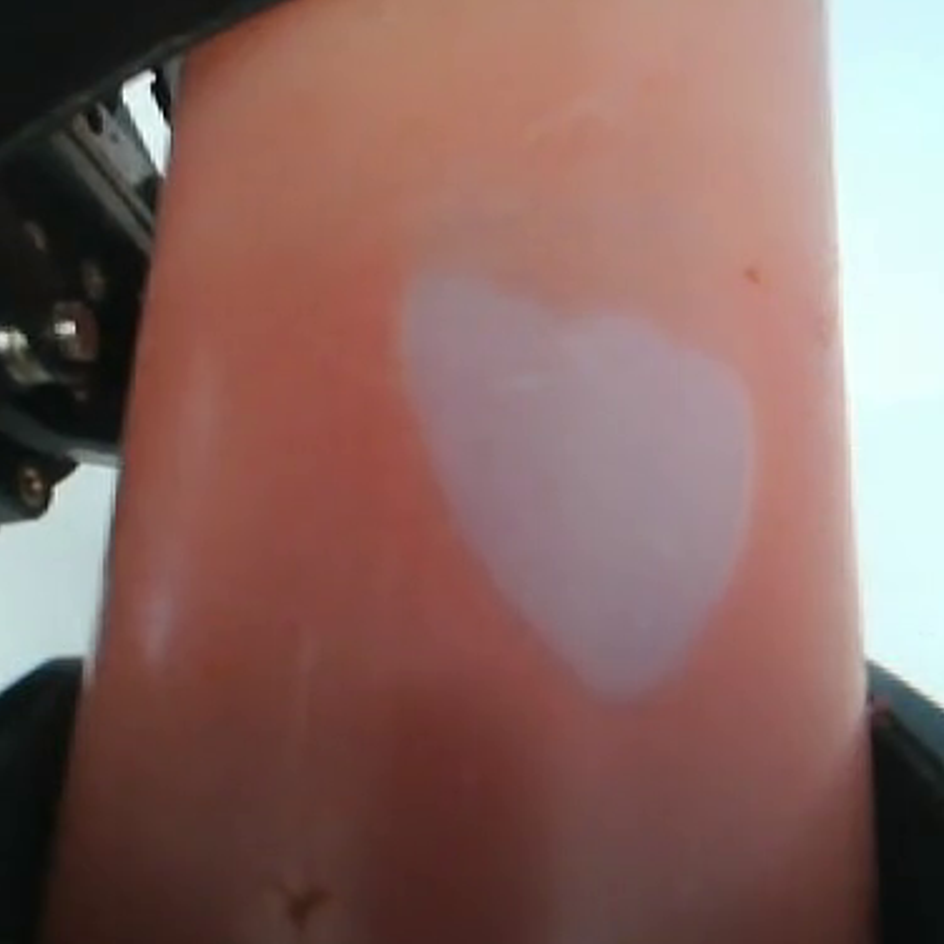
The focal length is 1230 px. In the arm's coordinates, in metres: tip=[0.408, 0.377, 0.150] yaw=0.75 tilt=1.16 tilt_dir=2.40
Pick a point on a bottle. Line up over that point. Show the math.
Bottle: at (463, 666)
Where the gripper would land: (451, 812)
Offset right in the picture ≈ 0.006 m
Offset up in the picture ≈ -0.013 m (measured parallel to the ground, though from here the point appears above the landing spot)
Picture right, in the arm's axes = (cos(yaw), sin(yaw)) = (cos(0.75), sin(0.75)) = (0.732, 0.682)
Picture up, in the arm's axes = (-sin(yaw), cos(yaw)) = (-0.682, 0.732)
Move = offset right * picture right + offset up * picture up = 0.006 * (0.732, 0.682) + (-0.013) * (-0.682, 0.732) = (0.013, -0.005) m
Target = tip + move = (0.408, 0.377) + (0.013, -0.005) = (0.421, 0.372) m
Distance to move = sqrt(0.013^2 + (-0.005)^2) = 0.014 m
Already lined up (within 0.02 m)? 0.014 < 0.02, so yes
